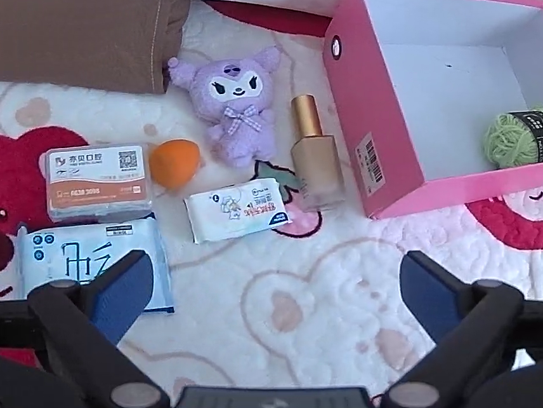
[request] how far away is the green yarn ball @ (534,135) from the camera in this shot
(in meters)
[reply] Somewhere near 0.447 m.
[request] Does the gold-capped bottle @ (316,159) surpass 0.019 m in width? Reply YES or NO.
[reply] YES
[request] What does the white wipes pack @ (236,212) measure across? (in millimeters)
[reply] Best guess: 44 mm.
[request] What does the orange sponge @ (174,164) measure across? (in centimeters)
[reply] Around 4.5 cm, I'd say.
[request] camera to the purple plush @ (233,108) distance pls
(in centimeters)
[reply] 41.7 cm or so.
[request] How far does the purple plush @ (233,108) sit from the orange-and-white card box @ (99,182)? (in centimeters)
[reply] I'd say 13.3 cm.
